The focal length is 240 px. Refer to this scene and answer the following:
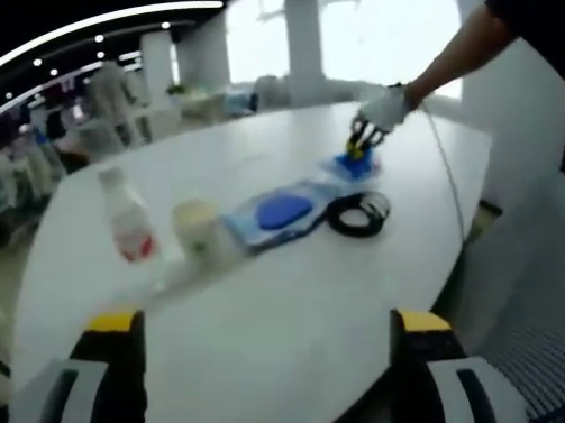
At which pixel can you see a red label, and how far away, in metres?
(136, 247), 0.234 metres

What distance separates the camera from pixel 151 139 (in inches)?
106.86

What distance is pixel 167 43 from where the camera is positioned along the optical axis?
13.295 feet

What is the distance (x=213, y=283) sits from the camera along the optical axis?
0.297 meters

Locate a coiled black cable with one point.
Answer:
(357, 214)

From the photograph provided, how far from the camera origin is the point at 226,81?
13.837 ft

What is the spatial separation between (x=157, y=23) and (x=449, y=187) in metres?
5.738

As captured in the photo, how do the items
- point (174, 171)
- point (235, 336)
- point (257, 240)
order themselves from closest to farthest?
point (235, 336) < point (257, 240) < point (174, 171)

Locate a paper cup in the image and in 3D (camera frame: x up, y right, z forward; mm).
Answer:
(196, 229), at (-22, -107, 281)

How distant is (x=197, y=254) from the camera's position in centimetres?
30.2

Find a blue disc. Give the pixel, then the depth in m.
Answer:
(282, 214), 0.408 m

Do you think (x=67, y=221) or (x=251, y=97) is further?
(x=251, y=97)

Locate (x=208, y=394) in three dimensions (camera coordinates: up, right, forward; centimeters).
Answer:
(-17.6, -6.7, 17.0)

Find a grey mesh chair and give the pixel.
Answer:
[557,322]

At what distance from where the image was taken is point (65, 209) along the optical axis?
1.578ft

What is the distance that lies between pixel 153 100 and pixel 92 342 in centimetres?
578.2

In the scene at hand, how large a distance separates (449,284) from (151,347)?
0.395 m

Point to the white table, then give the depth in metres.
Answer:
[265,322], 0.247 metres

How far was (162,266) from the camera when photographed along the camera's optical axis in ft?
1.049

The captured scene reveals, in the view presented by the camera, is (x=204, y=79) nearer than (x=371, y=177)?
No

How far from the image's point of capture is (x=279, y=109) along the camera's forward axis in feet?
7.682

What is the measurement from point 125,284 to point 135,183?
0.402 meters

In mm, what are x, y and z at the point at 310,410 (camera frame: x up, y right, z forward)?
(-179, 30, 159)
